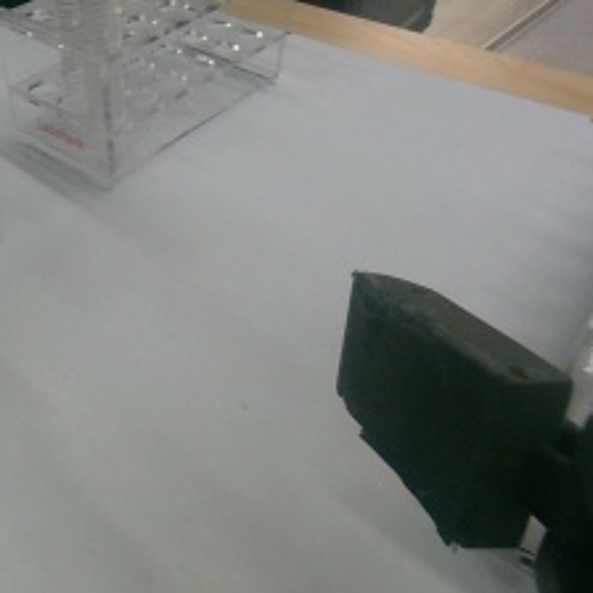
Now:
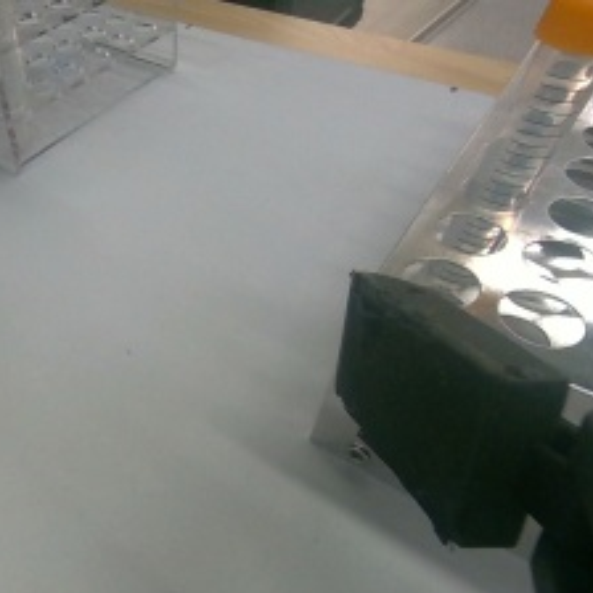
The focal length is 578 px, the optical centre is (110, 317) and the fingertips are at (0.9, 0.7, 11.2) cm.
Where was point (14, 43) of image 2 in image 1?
[122, 48]
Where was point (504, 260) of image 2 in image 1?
out of view
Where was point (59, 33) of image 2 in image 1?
[167, 38]
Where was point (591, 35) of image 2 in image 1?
out of view
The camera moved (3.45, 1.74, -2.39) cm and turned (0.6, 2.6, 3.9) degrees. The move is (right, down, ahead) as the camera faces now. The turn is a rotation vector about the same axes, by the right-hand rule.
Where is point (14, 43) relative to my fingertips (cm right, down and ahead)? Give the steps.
Same point in image 1: (122, 48)
Lens distortion: small
With the camera's turn undone = (122, 48) rotated by (-0.6, -2.6, -3.9) degrees = (78, 56)
Shift in x = 78 - 14 = 64 px
Pixels from centre = 78 - 110 = -32 px
Depth = (focal length * move right - pixels from centre * move ahead) / shift = (578 * 3.45 - (-32) * (-2.39)) / 64 = (1994.1 - 76.48) / 64 = 1917.62 / 64 = 30.0 cm
Right of the camera = (x - centre x) * depth / focal length = (14 - 110) * 30.0 / 578 = -5.0 cm
Down from the camera = (y - centre y) * depth / focal length = (43 - 317) * 30.0 / 578 = -14.2 cm
Offset = (right, down, depth) - fingertips = (-5.0, -14.2, 30.0) - (0.9, 0.7, 11.2) = (-5.9, -14.9, 18.8) cm
Would closing now pinch that exact spot? no
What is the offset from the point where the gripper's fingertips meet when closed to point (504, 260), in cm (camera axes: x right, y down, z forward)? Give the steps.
Same point in image 1: out of view, so can't triangulate
Estimated depth ~ 15.4 cm
Right of the camera = (x - centre x) * depth / focal length = (504 - 110) * 15.4 / 578 = 10.5 cm
Down from the camera = (y - centre y) * depth / focal length = (260 - 317) * 15.4 / 578 = -1.5 cm
Offset = (right, down, depth) - fingertips = (10.5, -1.5, 15.4) - (0.9, 0.7, 11.2) = (9.6, -2.2, 4.2) cm
Would closing now pinch that exact spot? no
